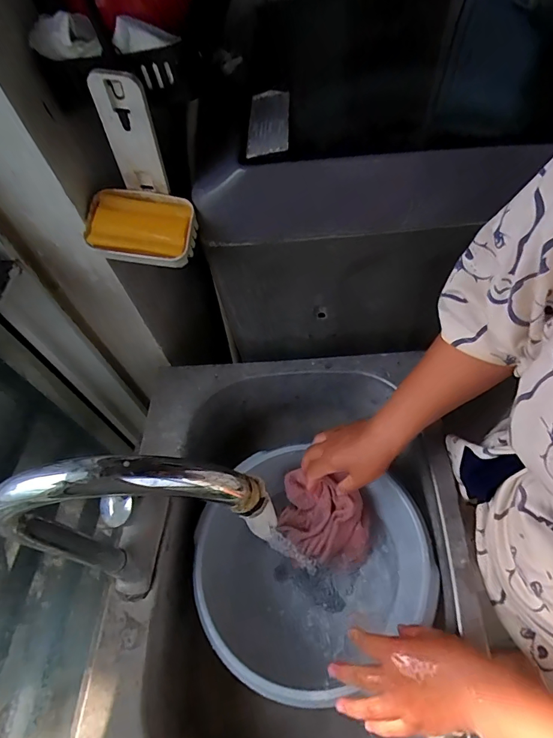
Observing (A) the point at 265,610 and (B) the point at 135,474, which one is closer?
(B) the point at 135,474

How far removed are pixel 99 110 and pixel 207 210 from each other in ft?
0.461

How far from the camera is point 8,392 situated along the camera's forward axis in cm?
72.0

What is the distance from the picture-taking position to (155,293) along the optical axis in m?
0.613

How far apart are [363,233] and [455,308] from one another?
0.157 metres

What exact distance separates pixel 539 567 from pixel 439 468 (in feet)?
0.600

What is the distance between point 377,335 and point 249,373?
20.8 centimetres

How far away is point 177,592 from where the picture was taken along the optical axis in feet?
1.745

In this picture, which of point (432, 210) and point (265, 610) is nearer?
point (432, 210)

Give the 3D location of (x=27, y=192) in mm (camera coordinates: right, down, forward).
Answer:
(-274, -194, 463)

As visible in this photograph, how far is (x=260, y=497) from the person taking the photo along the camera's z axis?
29.6cm

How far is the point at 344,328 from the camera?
651 mm

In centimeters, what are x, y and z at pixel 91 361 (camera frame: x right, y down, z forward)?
(-30.9, -1.3, 70.2)

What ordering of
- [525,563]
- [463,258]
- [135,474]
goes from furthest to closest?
[463,258]
[525,563]
[135,474]

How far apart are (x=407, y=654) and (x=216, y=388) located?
1.312ft

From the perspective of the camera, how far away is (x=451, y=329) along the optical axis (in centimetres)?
42.0

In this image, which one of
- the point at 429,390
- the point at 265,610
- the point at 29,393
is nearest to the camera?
the point at 429,390

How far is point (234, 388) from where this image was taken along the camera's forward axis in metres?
0.651

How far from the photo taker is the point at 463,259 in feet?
1.306

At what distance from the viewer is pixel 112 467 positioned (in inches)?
9.51

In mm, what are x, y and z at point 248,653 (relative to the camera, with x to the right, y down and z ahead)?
(-36, 362, 535)

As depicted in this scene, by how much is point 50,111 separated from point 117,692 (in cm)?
60.1

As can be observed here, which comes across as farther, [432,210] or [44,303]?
[44,303]
